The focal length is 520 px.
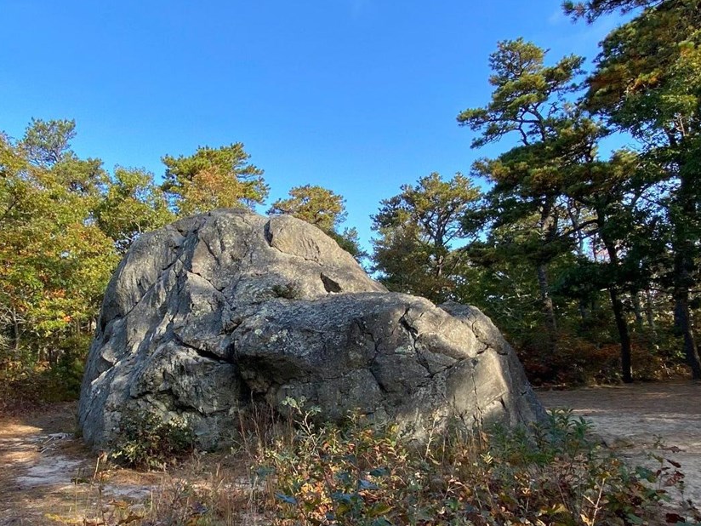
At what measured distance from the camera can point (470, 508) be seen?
3279 millimetres

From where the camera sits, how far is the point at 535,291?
22.6 metres

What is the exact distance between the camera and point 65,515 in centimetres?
437

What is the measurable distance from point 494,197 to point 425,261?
5060 millimetres

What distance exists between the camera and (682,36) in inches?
331

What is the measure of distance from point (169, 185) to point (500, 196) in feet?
49.4

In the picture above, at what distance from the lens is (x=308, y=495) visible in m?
3.46

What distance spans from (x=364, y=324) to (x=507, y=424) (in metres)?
2.09

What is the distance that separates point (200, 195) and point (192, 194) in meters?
0.33

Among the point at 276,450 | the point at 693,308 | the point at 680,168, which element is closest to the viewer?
the point at 276,450

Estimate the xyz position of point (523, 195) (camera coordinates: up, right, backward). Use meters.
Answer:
(2.11, 5.18, -17.05)

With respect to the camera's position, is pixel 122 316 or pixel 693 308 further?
pixel 693 308

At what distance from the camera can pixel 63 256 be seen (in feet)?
45.9

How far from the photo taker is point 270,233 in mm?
10165

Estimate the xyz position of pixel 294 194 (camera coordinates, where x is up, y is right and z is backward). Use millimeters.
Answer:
(3913, -3427, -29367)

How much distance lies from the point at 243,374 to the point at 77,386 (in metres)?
10.1

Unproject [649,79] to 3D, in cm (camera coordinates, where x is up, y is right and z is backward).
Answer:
(473, 750, -1457)

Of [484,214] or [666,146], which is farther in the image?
[484,214]

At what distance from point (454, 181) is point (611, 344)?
10.8m

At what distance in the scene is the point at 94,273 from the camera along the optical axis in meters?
14.8

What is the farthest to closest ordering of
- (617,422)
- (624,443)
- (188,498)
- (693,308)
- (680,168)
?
(693,308) → (680,168) → (617,422) → (624,443) → (188,498)

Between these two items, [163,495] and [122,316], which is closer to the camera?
[163,495]

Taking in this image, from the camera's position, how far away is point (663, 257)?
49.1 ft
